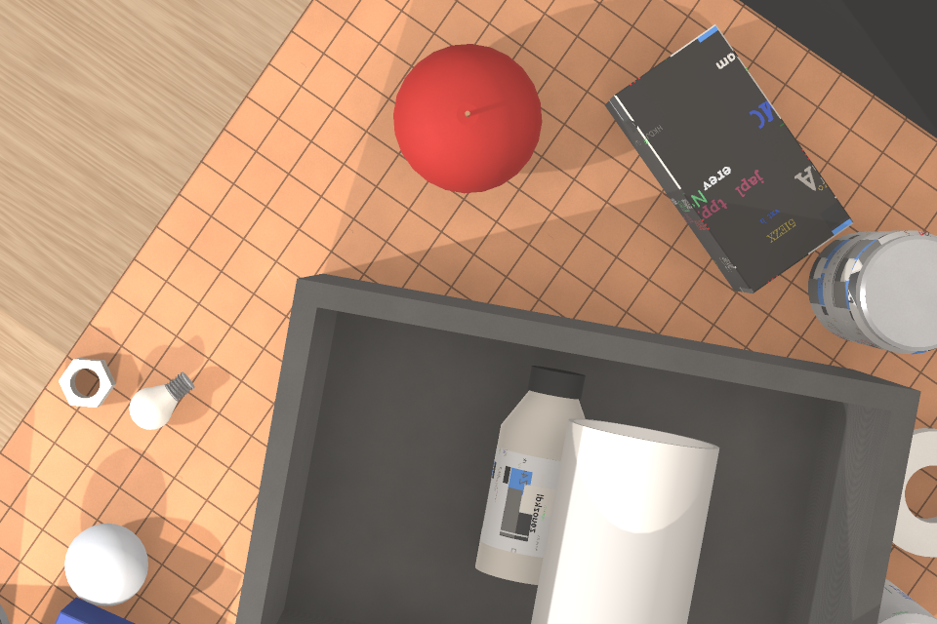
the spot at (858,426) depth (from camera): 102.4 cm.
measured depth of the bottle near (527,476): 107.3 cm.
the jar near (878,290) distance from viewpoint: 97.8 cm.
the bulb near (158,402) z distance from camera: 110.3 cm.
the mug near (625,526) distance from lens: 101.3 cm.
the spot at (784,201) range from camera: 104.5 cm.
